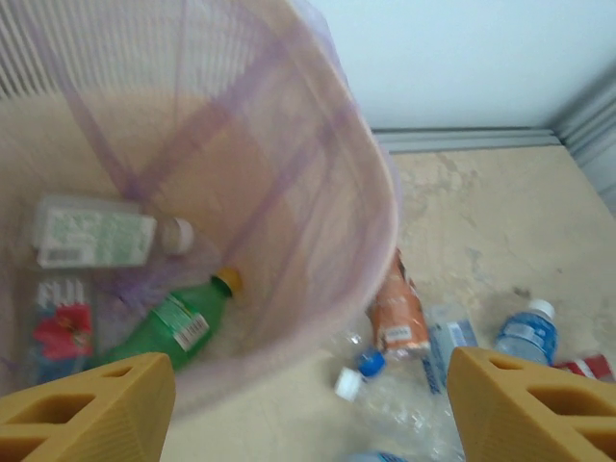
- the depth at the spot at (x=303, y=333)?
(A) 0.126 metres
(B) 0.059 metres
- (A)
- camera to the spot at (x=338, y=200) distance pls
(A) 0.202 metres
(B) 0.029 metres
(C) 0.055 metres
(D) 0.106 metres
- (A)
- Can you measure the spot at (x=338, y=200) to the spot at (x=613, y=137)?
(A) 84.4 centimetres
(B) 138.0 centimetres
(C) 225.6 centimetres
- (A)
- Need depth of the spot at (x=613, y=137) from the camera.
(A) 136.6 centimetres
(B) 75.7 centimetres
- (B)
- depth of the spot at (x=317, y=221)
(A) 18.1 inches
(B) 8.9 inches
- (B)
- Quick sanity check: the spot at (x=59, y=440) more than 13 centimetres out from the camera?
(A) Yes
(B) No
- (B)
